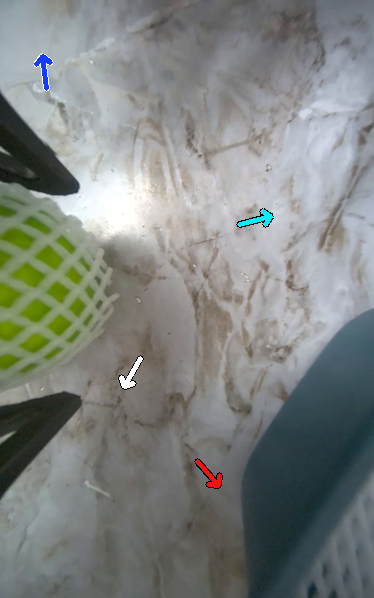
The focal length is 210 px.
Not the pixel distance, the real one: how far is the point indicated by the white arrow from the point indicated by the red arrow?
I get 71 millimetres.
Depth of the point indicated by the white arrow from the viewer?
The camera is 121 millimetres from the point indicated by the white arrow.
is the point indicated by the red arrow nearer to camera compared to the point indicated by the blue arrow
Yes
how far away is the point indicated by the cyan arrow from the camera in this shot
119 millimetres or so.
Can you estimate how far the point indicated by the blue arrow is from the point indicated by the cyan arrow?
173 millimetres or so.
